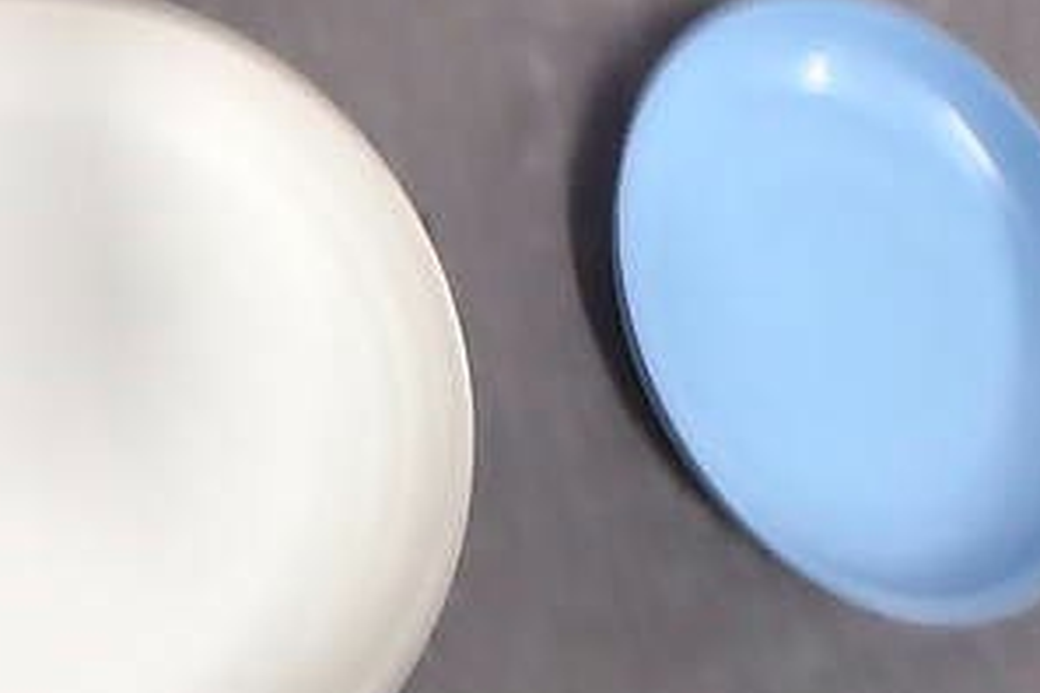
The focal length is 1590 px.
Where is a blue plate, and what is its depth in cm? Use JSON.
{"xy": [863, 260], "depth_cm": 51.0}
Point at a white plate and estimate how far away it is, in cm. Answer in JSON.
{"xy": [22, 243], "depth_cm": 38.6}
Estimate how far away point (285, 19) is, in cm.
44.8
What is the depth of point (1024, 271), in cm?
53.8
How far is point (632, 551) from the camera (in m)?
0.436
